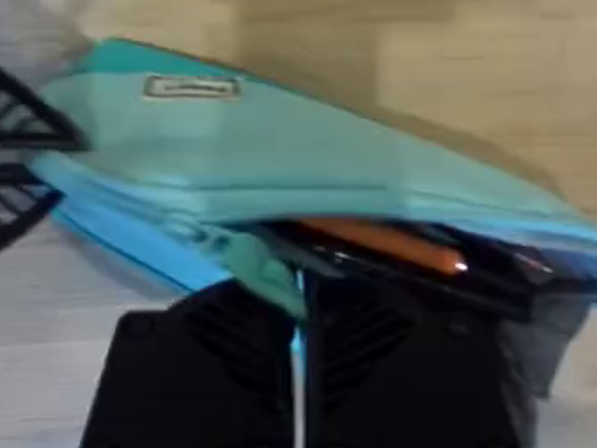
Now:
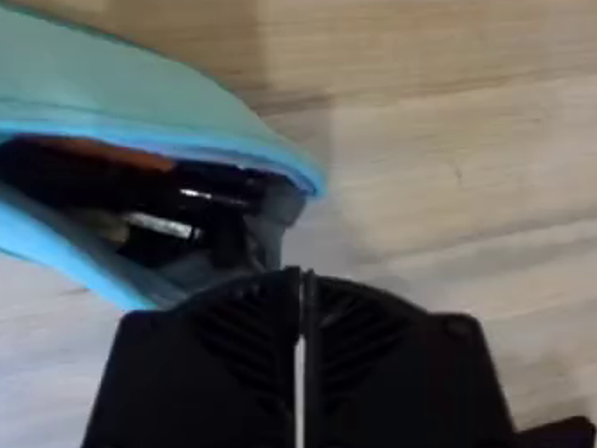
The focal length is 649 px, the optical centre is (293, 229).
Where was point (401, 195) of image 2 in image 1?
out of view
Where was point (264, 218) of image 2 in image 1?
[536, 325]
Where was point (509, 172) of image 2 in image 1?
out of view
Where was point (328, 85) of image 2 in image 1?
out of view
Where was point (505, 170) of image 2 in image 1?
out of view
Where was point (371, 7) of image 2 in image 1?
out of view
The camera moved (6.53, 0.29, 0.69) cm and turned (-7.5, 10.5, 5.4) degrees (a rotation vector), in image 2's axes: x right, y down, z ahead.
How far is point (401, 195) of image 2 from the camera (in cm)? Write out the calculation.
Match in image 1: out of view, so can't triangulate
Depth by eye ≈ 34.5 cm
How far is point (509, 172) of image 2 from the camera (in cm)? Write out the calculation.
Match in image 1: out of view, so can't triangulate
Depth by eye ≈ 36.2 cm
